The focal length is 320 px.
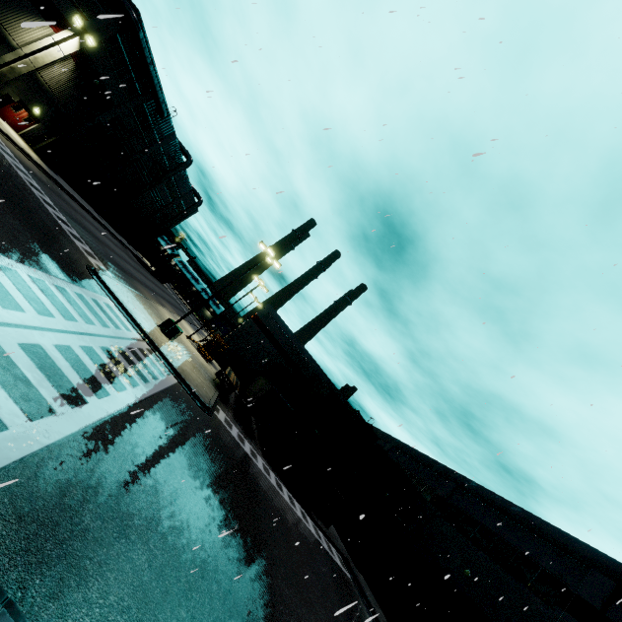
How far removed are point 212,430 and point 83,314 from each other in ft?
27.8

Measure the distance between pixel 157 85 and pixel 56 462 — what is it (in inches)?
1594

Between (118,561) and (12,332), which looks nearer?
(118,561)

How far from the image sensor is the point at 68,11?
26432 mm

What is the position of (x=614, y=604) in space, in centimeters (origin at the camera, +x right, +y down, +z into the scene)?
(1362, 1320, 1427)

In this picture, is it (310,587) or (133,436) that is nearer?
(133,436)

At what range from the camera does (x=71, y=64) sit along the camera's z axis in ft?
91.0

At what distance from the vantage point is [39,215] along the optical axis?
16766mm

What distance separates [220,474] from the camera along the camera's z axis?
12.7 m

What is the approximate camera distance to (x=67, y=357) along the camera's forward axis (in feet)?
27.9

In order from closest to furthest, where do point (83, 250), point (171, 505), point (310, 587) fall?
point (171, 505)
point (310, 587)
point (83, 250)

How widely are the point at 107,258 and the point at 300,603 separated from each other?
89.2 ft

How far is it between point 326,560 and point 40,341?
753 inches

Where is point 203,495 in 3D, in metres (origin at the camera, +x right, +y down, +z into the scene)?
(-3.39, 5.80, 9.92)

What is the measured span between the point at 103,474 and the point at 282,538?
34.5 feet

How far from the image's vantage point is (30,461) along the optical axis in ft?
16.5

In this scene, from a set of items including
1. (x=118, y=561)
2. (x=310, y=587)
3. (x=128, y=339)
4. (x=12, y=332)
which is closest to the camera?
(x=118, y=561)

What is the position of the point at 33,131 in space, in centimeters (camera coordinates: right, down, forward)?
(-2695, -1738, 3036)

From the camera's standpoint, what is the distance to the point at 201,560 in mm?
7307

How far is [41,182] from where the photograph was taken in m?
24.5

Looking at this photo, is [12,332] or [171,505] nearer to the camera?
[12,332]

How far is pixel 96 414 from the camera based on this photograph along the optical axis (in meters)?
7.75

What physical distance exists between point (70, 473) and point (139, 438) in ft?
11.0
